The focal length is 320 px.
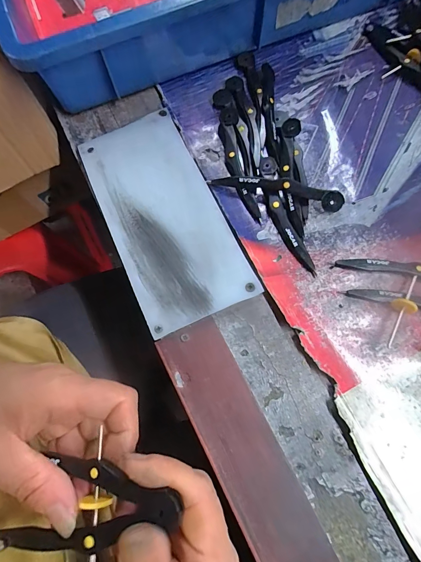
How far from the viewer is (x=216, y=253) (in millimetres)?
272

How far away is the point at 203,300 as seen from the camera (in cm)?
25.8

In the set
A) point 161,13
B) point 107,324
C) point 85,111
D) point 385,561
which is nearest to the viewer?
point 385,561

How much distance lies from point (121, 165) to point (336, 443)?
0.947 feet

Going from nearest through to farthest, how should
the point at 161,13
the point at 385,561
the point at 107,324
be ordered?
the point at 385,561 → the point at 161,13 → the point at 107,324

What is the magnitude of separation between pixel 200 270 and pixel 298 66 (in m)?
0.24

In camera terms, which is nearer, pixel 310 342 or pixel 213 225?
pixel 310 342

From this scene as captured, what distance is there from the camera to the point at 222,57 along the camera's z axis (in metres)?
0.33

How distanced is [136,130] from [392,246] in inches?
9.99

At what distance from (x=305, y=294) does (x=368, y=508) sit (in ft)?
0.51

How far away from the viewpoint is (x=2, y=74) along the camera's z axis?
10.76 inches

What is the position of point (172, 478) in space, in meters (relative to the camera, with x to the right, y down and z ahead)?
(-0.019, 0.101, 0.165)

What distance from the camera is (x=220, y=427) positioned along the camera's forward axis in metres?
0.24

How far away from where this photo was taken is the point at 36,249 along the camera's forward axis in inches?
21.12

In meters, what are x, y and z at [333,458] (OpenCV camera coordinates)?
(0.088, 0.127, 0.232)

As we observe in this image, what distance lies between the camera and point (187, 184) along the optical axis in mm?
290

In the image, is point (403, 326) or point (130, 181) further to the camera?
point (130, 181)

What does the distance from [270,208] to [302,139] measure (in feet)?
0.27

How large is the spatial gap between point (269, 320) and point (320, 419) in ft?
0.27

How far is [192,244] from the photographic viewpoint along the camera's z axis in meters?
0.27

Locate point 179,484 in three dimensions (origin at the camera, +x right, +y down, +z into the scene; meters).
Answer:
(-0.016, 0.104, 0.165)

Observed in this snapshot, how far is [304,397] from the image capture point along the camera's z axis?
245 millimetres

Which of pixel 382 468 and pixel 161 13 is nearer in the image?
pixel 382 468
